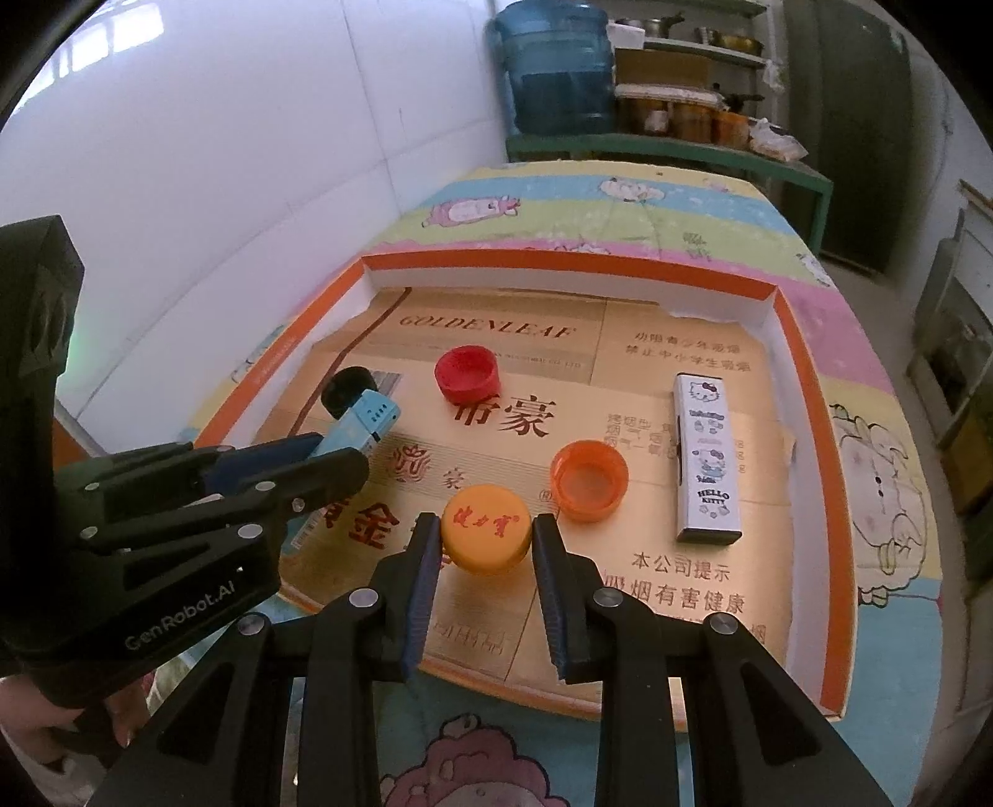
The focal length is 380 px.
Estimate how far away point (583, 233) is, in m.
0.308
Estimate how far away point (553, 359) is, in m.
0.198
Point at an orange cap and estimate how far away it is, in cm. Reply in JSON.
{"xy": [590, 480], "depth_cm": 14.3}
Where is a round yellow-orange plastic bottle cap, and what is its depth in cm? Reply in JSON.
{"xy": [486, 528], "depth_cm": 11.5}
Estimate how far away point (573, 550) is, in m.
0.135
